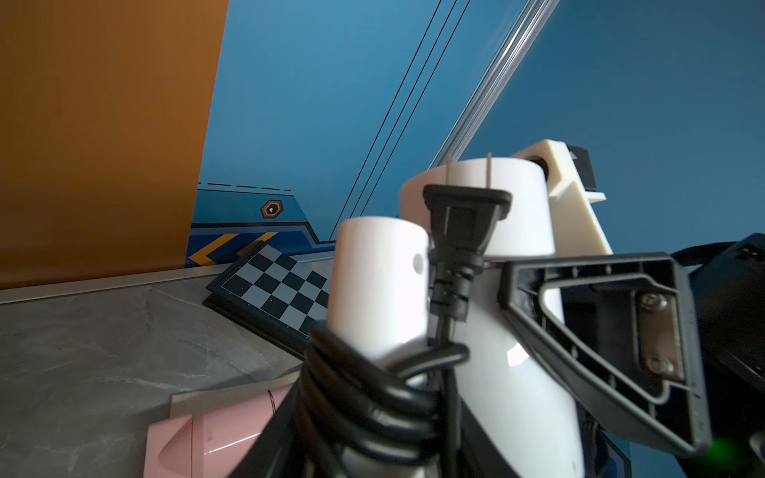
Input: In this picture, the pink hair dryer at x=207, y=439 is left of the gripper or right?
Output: left
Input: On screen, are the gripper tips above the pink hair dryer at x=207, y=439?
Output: yes
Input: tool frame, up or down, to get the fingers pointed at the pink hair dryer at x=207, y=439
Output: down
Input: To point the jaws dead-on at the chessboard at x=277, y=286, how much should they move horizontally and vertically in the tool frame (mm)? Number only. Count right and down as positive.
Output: (-177, 212)
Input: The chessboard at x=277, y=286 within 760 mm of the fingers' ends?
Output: yes
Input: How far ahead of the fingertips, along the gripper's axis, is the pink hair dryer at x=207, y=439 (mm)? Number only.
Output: 92
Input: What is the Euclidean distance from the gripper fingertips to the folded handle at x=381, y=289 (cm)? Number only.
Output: 4.3
